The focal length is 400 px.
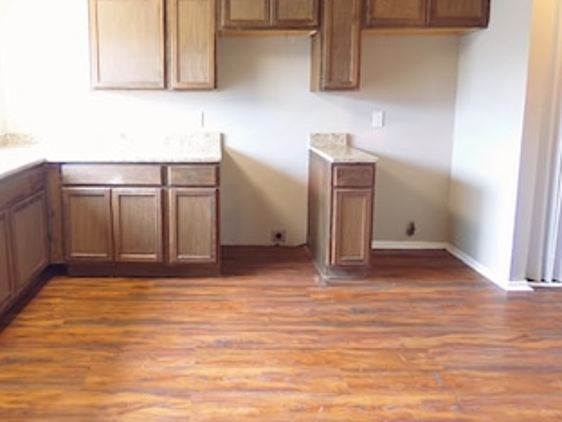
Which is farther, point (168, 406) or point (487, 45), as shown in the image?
point (487, 45)

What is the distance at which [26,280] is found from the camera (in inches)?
96.3

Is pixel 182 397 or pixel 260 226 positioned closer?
pixel 182 397

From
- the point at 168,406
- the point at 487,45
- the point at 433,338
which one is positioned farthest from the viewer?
the point at 487,45

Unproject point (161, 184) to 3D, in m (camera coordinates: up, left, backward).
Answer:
(0.20, 0.89, -2.80)

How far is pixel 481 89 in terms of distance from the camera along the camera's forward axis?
327cm

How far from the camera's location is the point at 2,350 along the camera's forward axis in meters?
2.07

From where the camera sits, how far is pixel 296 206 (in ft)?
12.0

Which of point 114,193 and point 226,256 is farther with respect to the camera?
point 226,256

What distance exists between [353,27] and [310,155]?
108 cm

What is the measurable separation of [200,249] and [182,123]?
1.07 metres

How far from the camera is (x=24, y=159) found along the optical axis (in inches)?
94.1

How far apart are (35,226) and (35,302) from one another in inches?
19.1

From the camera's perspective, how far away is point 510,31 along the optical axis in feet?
9.53

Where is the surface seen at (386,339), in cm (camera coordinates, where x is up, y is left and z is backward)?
(-66, -52, -255)

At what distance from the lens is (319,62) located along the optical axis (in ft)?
10.2

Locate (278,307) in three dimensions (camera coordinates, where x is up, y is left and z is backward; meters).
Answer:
(-0.57, 0.07, -2.77)

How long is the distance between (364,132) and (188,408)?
252 cm

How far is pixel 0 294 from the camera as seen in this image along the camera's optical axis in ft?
7.14

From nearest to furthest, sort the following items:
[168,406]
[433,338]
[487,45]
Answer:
[168,406], [433,338], [487,45]

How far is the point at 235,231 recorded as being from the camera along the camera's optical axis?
363 centimetres

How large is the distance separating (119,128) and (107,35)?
0.80 meters

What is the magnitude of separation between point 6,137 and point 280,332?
265 cm
